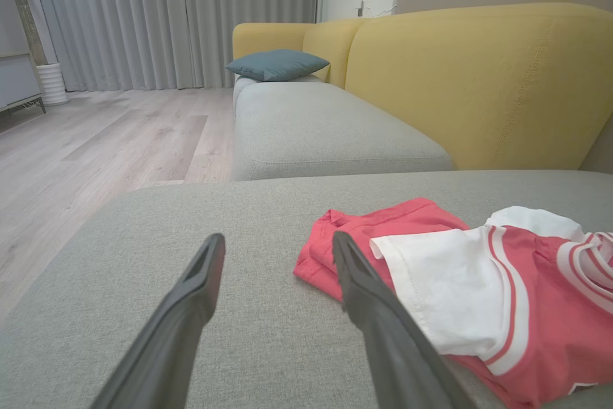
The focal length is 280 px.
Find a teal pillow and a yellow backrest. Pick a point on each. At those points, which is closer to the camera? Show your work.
Teal pillow: at (278, 64), depth ≈ 158.3 cm
Yellow backrest: at (500, 77), depth ≈ 60.5 cm
Depths: 60.5 < 158.3
Closer: yellow backrest
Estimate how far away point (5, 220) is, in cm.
101.6
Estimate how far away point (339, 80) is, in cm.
162.3
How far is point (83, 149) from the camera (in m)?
1.646
